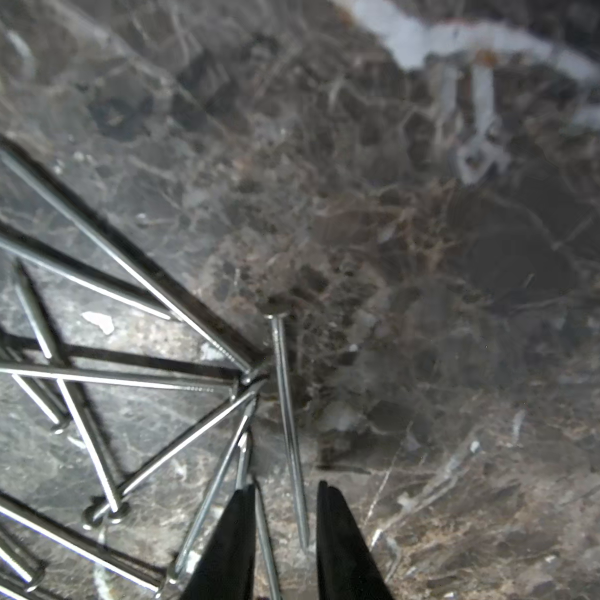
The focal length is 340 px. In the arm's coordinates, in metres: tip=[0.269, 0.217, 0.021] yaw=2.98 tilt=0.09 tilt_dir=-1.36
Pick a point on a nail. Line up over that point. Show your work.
Nail: at (18, 163)
Spot straight below the gripper: (285, 470)
Gap right in the picture ≈ -0.056 m
Gap up in the picture ≈ 0.082 m
Picture right, in the arm's axes = (cos(yaw), sin(yaw)) = (cos(2.98), sin(2.98)) = (-0.987, 0.161)
Picture up, in the arm's axes = (-sin(yaw), cos(yaw)) = (-0.161, -0.987)
Move = gap right × picture right + gap up × picture up = -0.056 × (-0.987, 0.161) + 0.082 × (-0.161, -0.987) = (0.042, -0.090) m
Goal = tip + move = (0.269, 0.217) + (0.042, -0.090) = (0.311, 0.127) m
Length of the move = √(0.042² + (-0.090)²) = 0.099 m
Lined up before the move (within 0.02 m)? 0.099 ≥ 0.02, so no
